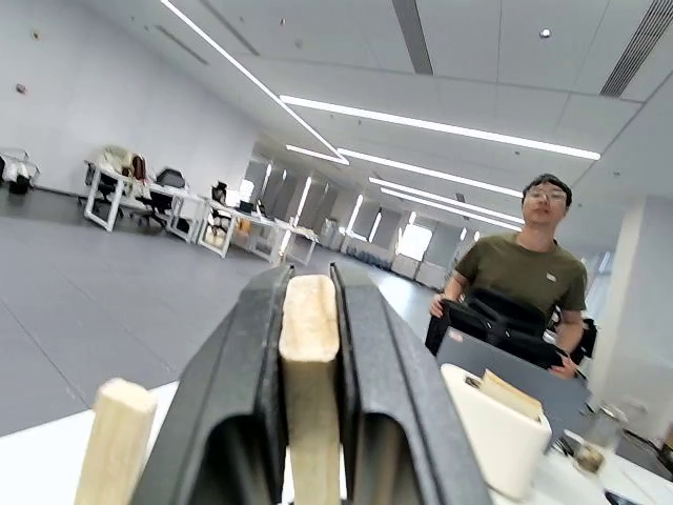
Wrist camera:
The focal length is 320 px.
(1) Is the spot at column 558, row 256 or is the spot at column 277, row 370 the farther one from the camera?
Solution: the spot at column 558, row 256
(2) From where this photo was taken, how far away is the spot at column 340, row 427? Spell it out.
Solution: seven centimetres
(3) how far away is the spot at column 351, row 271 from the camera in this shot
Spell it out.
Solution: eight centimetres
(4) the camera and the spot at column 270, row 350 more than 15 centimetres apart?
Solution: nope
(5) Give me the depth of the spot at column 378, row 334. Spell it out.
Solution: six centimetres
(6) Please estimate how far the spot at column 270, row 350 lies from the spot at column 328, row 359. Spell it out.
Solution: one centimetre
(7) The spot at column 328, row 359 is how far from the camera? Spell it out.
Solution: six centimetres
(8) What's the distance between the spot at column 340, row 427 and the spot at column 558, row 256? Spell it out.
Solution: one hundred forty-two centimetres
